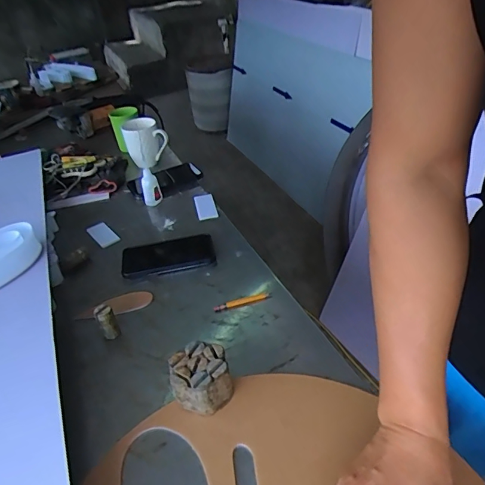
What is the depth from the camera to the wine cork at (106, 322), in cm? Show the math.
Edges: (99, 305), (116, 338)
Real span across the line of sight ≈ 5.5 cm
Apparent span = √((116 - 99)² + (338 - 305)²) = 37 px
Focal length ≈ 430 px
Depth = focal length · real span / apparent span = 430 · 5.5 / 37 = 63.9 cm
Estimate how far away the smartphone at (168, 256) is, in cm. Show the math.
Edges: (121, 265), (214, 248)
Real span across the line of sight ≈ 16.8 cm
Apparent span = √((214 - 121)² + (265 - 248)²) = 95 px
Depth = focal length · real span / apparent span = 430 · 16.8 / 95 = 76.0 cm
